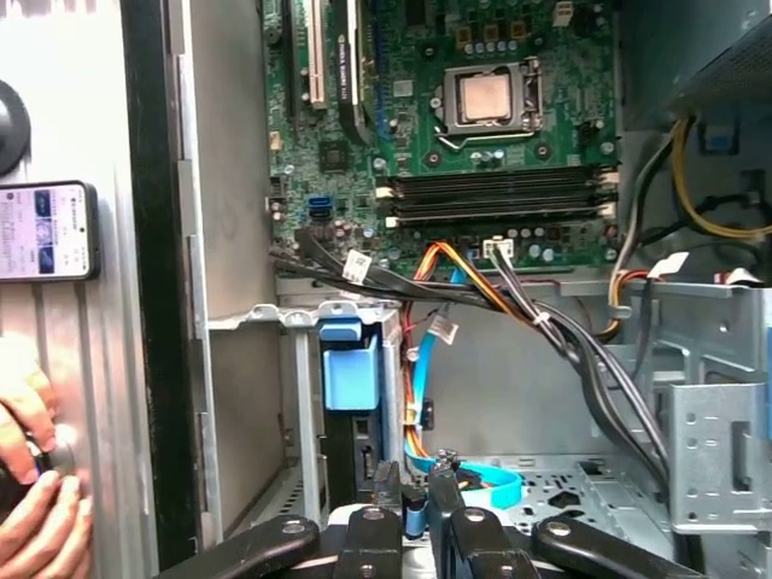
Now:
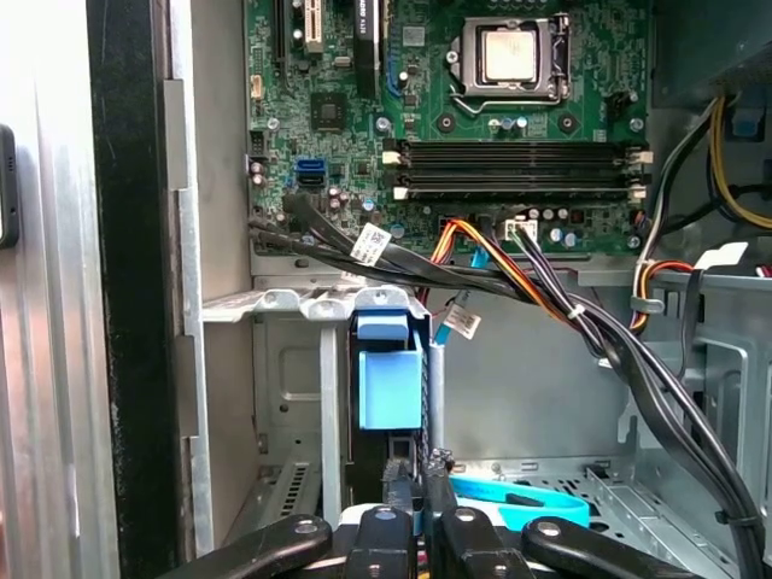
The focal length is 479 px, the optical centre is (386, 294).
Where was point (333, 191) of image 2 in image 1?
[338, 222]
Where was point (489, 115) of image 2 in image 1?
[471, 149]
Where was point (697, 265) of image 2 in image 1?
[650, 274]
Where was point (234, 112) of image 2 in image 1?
[257, 163]
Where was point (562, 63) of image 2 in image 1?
[534, 99]
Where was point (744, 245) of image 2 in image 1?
[685, 255]
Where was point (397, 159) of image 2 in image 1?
[389, 193]
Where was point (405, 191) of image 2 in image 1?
[395, 220]
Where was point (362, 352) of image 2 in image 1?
[327, 351]
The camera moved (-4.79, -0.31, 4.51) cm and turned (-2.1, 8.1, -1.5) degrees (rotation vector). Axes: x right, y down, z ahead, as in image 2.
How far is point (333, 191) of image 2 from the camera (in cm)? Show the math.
Match in image 1: (338, 222)
Lens distortion: small
Without the rotation = (338, 222) rotated by (2.1, -8.1, 1.5) degrees = (270, 200)
Parallax in x = 270 - 333 = -63 px
Pixels from centre = 270 - 386 = -116 px
Depth = (focal length * move right - pixels from centre * move ahead) / parallax = (479 * (-4.79) - (-116) * 4.51) / (-63) = (-2294.41 - (-523.16)) / (-63) = -1771.25 / (-63) = 28.1 cm
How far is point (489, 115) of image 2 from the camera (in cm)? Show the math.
Match in image 1: (471, 149)
Lens distortion: small
Without the rotation = (471, 149) rotated by (2.1, -8.1, 1.5) degrees = (407, 133)
Parallax in x = 407 - 489 = -82 px
Pixels from centre = 407 - 386 = 21 px
Depth = (focal length * move right - pixels from centre * move ahead) / parallax = (479 * (-4.79) - 21 * 4.51) / (-82) = (-2294.41 - 94.71) / (-82) = -2389.12 / (-82) = 29.1 cm
